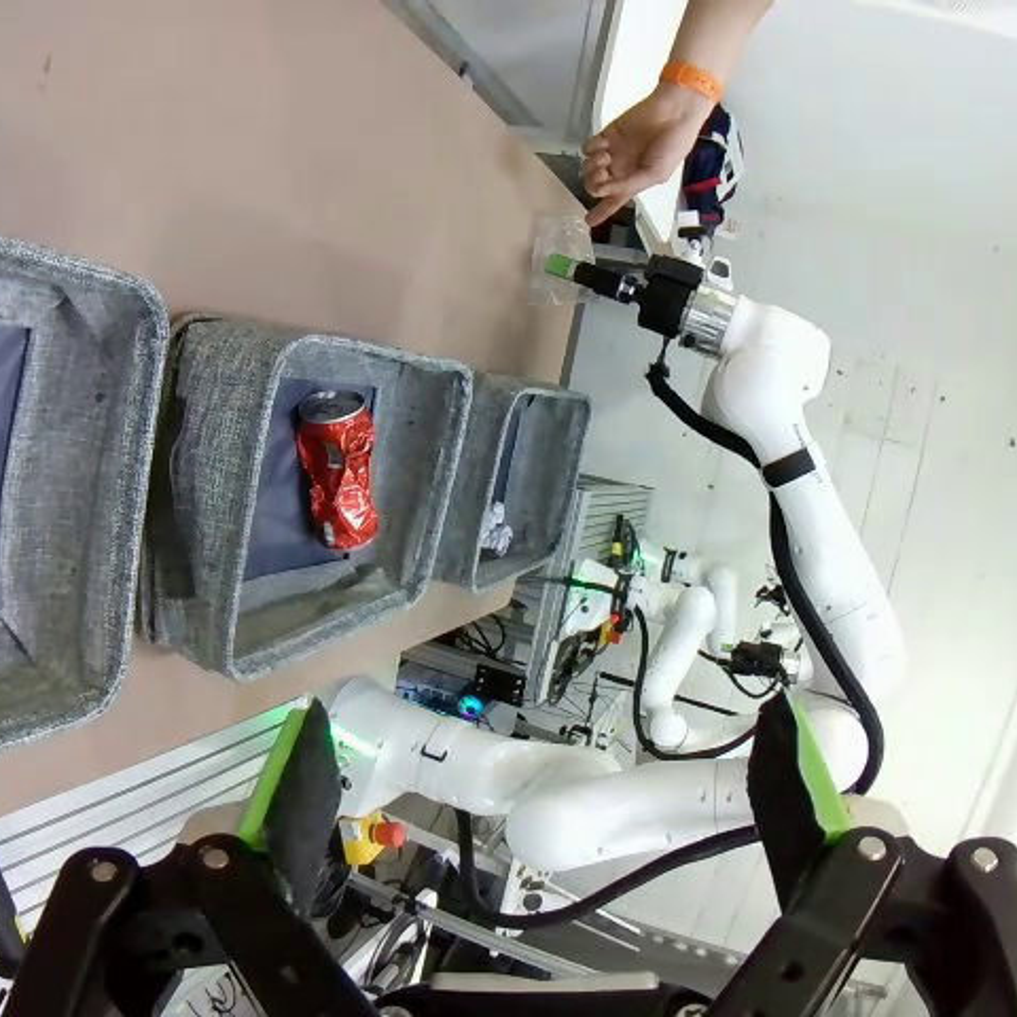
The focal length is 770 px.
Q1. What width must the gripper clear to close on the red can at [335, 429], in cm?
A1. About 5.0 centimetres, judging by the image.

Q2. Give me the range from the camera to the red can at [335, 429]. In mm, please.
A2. About 550 millimetres from the camera.

